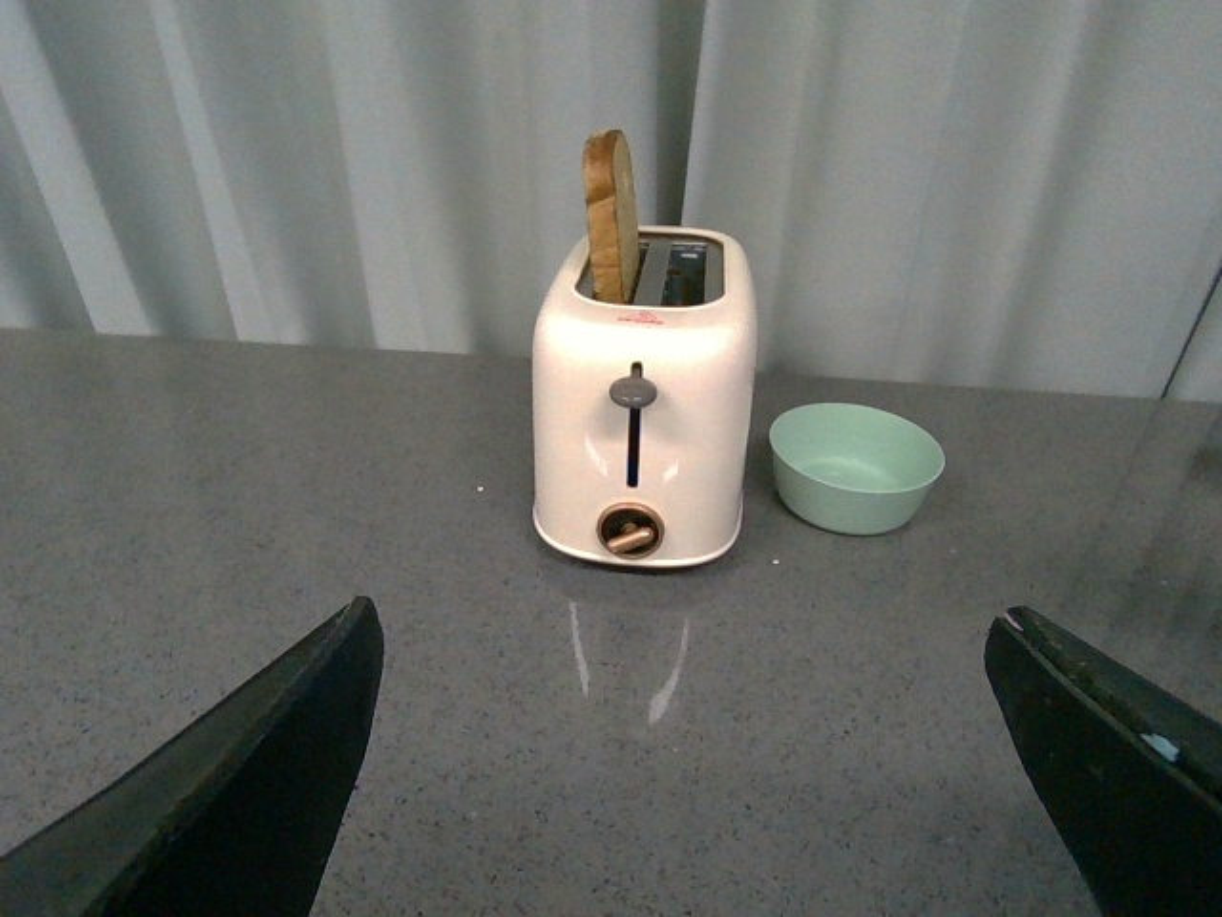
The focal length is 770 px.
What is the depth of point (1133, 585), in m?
0.477
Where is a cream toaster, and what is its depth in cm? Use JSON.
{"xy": [646, 381], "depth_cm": 38.5}
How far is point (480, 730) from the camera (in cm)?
37.5
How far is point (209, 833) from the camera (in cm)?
6.5
